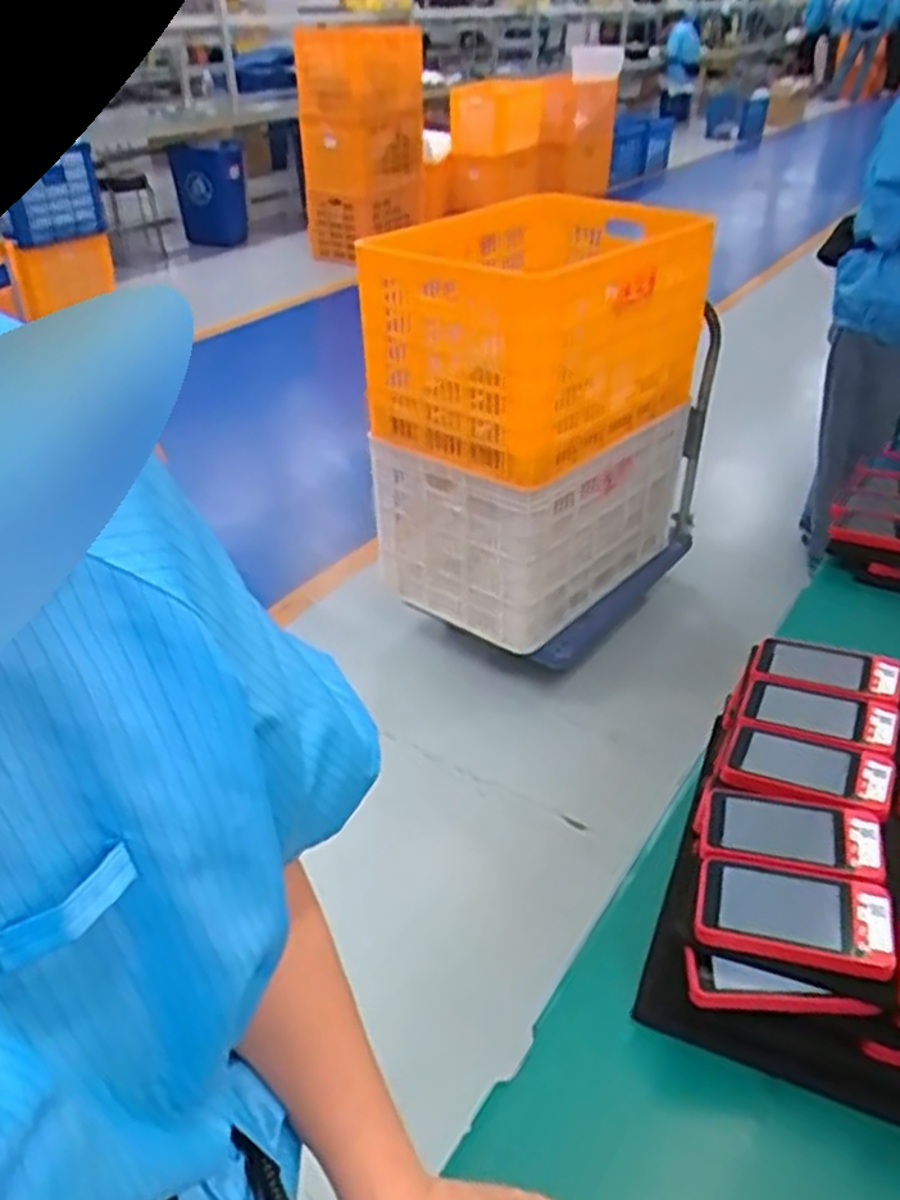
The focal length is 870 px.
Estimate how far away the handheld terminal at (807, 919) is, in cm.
58.5
